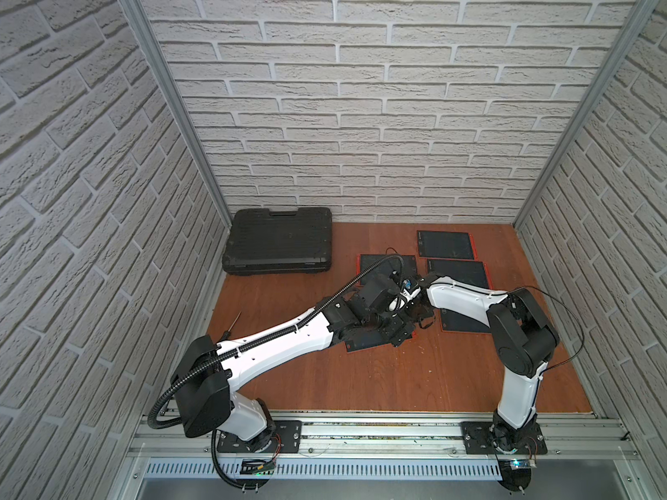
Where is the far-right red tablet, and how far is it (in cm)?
(446, 244), 116.1 cm
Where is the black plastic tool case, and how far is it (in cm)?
(259, 241), 106.9 cm
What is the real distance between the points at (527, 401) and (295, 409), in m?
0.557
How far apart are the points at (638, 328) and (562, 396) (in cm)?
26.0
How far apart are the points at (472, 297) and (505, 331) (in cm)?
10.0
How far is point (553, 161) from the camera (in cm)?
101.1
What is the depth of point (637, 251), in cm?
72.9
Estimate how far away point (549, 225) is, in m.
1.077
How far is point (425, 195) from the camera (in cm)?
117.4
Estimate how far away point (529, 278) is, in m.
1.064
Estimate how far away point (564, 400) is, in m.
0.822
